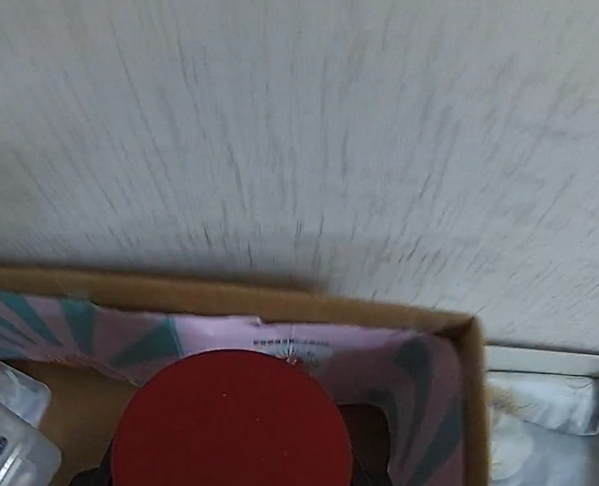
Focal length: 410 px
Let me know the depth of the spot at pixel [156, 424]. 77 millimeters
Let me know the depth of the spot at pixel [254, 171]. 107 millimeters
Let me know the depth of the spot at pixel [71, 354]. 159 millimeters
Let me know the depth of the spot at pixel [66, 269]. 140 millimeters
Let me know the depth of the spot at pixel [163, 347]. 140 millimeters
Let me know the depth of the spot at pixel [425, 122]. 92 millimeters
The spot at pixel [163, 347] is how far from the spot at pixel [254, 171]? 76 millimeters
